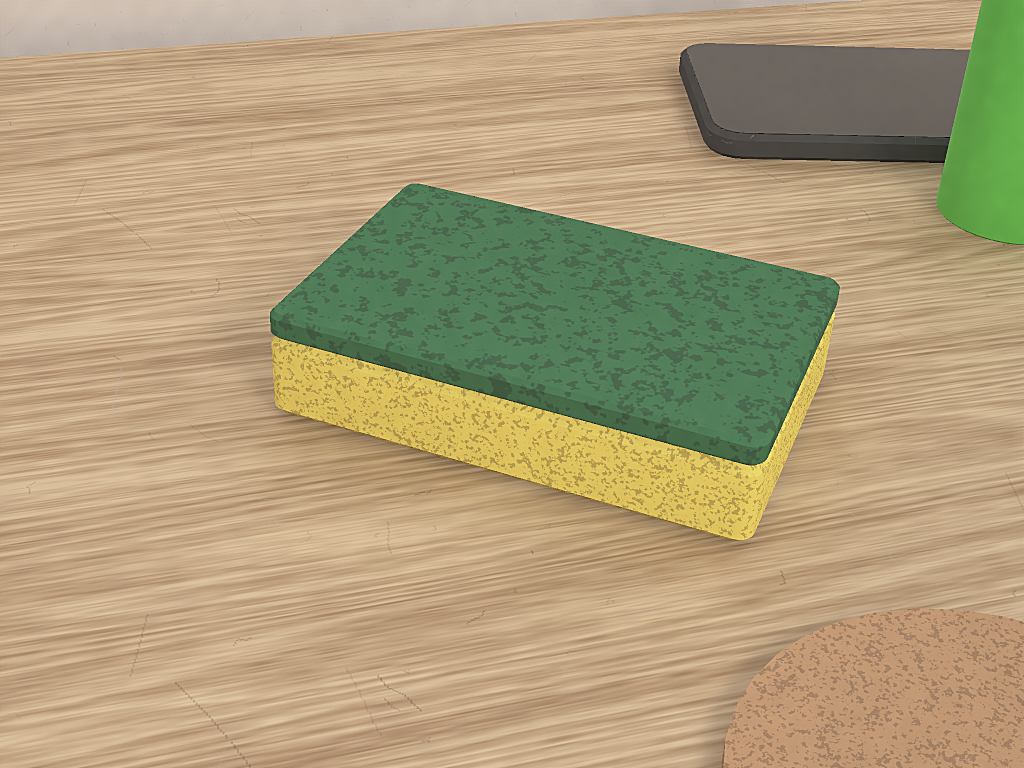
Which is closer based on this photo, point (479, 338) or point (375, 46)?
point (479, 338)

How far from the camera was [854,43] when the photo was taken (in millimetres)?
522

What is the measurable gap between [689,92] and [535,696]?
26.5 centimetres

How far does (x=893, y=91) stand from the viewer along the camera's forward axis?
0.466 metres

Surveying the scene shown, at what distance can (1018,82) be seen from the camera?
0.379m

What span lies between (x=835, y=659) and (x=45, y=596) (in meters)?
0.144

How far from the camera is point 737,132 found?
1.428 feet

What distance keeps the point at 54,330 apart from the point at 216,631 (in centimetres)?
11.2

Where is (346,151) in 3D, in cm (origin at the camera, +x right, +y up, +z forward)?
(-4.8, 6.8, 43.2)

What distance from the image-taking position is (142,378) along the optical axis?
331 mm

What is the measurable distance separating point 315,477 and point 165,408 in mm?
42

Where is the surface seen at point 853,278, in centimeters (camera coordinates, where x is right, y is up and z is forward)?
(8.9, 2.7, 38.3)

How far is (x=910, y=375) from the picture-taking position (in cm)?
34.6

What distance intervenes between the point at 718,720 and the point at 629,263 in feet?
0.380

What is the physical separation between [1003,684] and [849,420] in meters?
0.085

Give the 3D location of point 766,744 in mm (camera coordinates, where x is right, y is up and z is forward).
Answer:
(42, -60, 244)

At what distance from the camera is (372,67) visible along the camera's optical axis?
0.485m

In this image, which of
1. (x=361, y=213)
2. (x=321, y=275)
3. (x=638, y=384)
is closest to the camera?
(x=638, y=384)

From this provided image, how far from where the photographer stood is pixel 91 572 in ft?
0.910

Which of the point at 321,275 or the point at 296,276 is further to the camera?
the point at 296,276

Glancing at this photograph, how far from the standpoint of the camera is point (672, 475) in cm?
28.8

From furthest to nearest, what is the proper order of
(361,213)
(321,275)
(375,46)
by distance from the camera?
(375,46) > (361,213) > (321,275)

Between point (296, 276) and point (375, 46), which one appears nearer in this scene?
point (296, 276)
